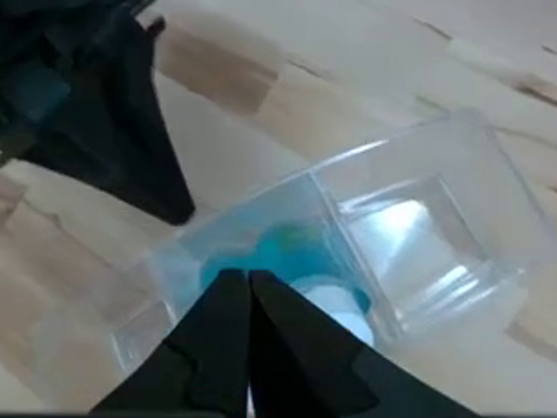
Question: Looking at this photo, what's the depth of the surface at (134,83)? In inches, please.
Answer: 8.7 inches

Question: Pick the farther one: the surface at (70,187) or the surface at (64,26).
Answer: the surface at (70,187)

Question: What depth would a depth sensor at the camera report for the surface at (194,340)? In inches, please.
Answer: 3.0 inches

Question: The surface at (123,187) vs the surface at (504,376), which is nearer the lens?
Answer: the surface at (123,187)

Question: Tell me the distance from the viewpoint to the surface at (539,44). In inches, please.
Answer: 11.5 inches

